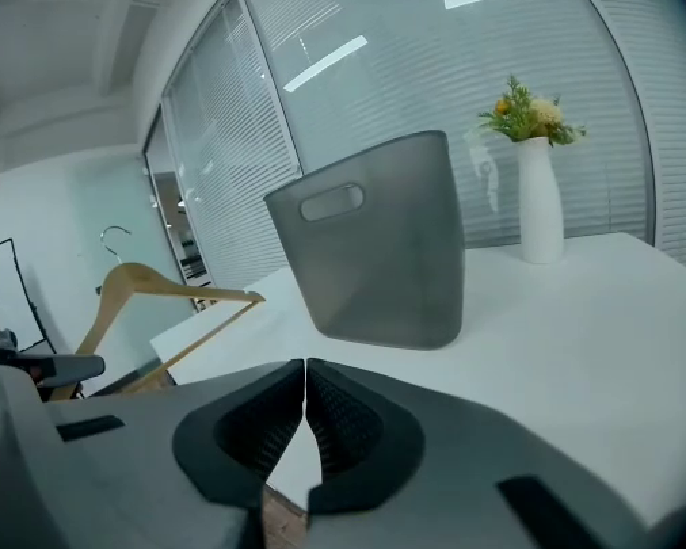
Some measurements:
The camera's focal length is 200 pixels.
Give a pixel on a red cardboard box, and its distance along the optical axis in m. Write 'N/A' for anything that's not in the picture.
N/A
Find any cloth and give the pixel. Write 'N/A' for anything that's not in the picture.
N/A
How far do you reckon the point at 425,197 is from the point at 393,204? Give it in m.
0.029m
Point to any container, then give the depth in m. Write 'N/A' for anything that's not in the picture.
378,256, 0.220m
